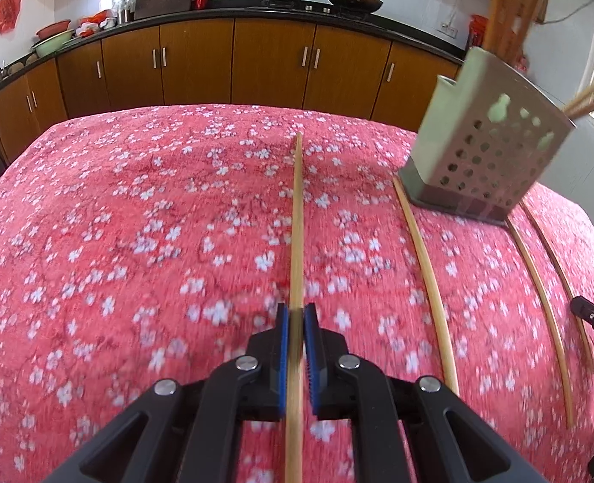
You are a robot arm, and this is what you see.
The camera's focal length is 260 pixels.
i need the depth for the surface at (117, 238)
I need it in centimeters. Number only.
13.9
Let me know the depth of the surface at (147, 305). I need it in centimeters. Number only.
11.6
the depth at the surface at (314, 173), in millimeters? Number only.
208
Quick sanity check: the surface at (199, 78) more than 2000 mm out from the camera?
no
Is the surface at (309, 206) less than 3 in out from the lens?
no
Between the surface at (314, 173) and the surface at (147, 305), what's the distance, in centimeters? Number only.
15.6
